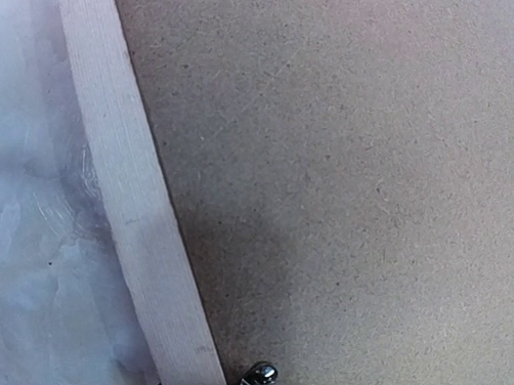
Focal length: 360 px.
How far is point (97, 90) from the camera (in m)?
0.095
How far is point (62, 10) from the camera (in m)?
0.094
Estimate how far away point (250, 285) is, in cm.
10.2
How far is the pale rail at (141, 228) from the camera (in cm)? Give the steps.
Physical span ≈ 1.8 cm
Endpoints: (113, 237), (176, 219)
Apparent span = √((176 − 113)² + (237 − 219)²) = 66 px
Depth = focal length × physical span ÷ apparent span = 360 × 1.8 ÷ 66 = 9.8 cm
